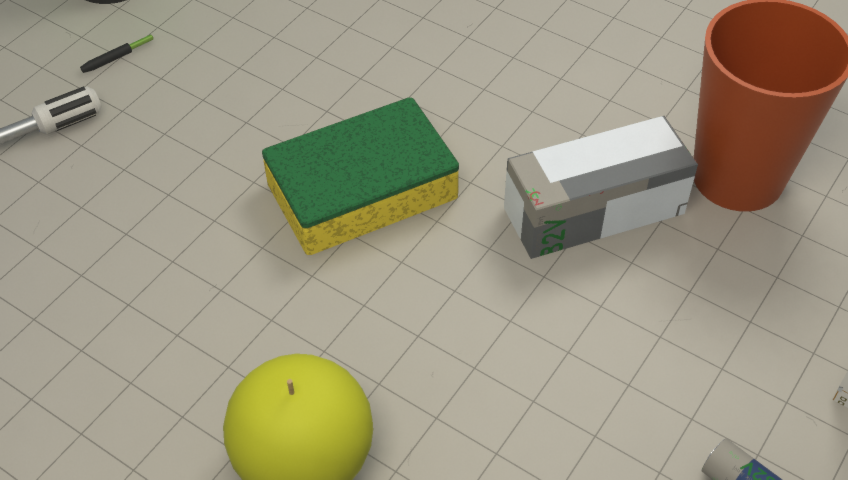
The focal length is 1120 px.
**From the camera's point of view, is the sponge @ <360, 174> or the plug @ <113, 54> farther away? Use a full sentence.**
Between the sponge @ <360, 174> and the plug @ <113, 54>, the one that lies farther from the camera is the plug.

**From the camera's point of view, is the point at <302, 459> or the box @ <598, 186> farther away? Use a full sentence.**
Between the point at <302, 459> and the box @ <598, 186>, the one that lies farther from the camera is the box @ <598, 186>.

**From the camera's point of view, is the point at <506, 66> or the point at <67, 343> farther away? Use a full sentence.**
Between the point at <506, 66> and the point at <67, 343>, the one that lies farther from the camera is the point at <506, 66>.

